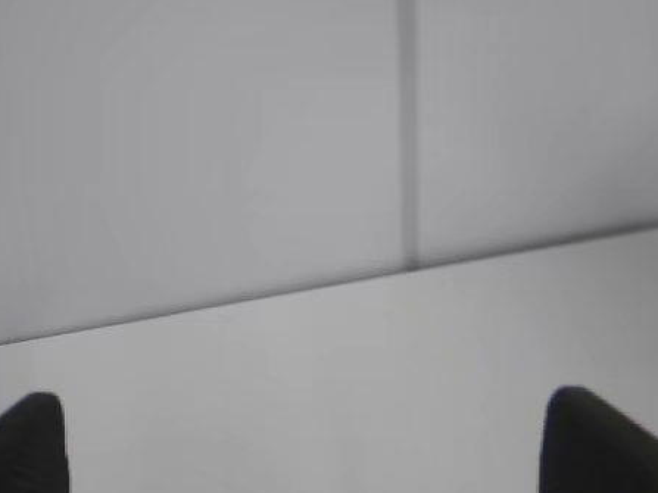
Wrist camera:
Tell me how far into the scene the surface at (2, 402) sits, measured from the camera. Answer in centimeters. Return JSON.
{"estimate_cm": 47.0}

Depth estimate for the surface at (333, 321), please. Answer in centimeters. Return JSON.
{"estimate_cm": 49.5}

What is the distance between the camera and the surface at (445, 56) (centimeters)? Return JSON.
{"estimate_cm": 42.2}

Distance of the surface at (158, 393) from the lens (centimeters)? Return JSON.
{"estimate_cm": 46.6}

